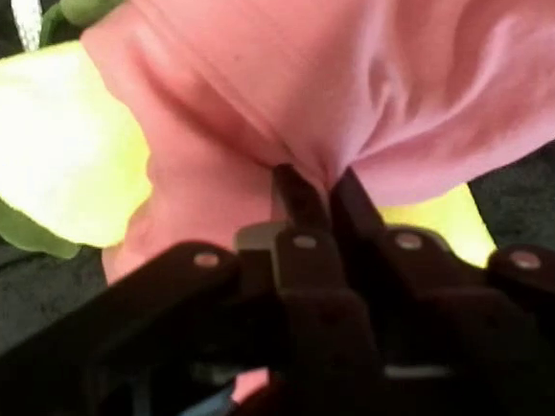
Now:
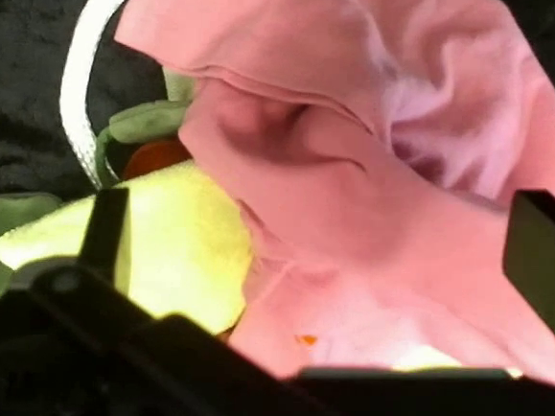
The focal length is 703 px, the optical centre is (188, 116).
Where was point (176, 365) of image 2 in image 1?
on the gripper
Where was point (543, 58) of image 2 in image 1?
hidden
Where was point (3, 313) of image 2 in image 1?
on the gripper
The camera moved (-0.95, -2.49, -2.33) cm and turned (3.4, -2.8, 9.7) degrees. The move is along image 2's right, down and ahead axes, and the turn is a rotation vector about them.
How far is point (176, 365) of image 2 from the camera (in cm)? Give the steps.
In image 1: it moves with the camera, so can't triangulate
Estimated depth: about 8.8 cm
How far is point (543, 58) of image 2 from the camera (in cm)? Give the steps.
In image 1: hidden, so can't triangulate
Estimated depth: about 37.4 cm
